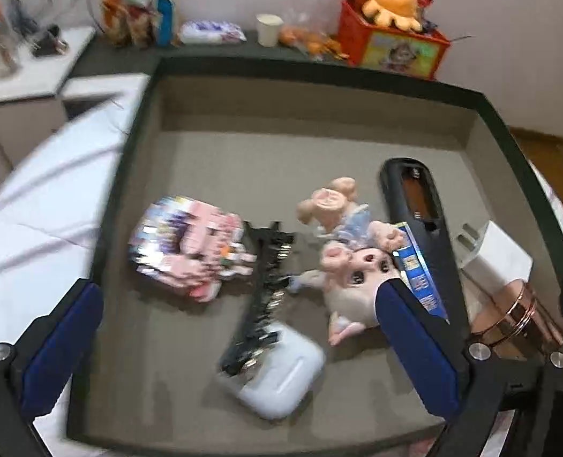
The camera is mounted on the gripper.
From where this photo was taken, how far away is the spot at pixel [233, 62] (cm)? Digits only.
Answer: 20.9
what is distance of the spot at pixel [493, 208] to the camera
(Unit: cm) Digits only.
Answer: 23.9
Which is the far one, the spot at pixel [139, 111] or the spot at pixel [178, 421]?
Answer: spot at pixel [139, 111]
Estimate the true distance between the spot at pixel [73, 438] and the spot at pixel [233, 62]. (Unit: cm) Digits only.
Answer: 23.4
depth from camera for the spot at pixel [73, 438]
(Unit: cm) Digits only.
Answer: 8.2
How far are the spot at pixel [493, 208] and the spot at pixel [139, 111] from each other (cm)? Digits only.
Answer: 27.7
What is the distance between the camera and the spot at pixel [224, 443] (cm)? Digits only.
Answer: 13.6
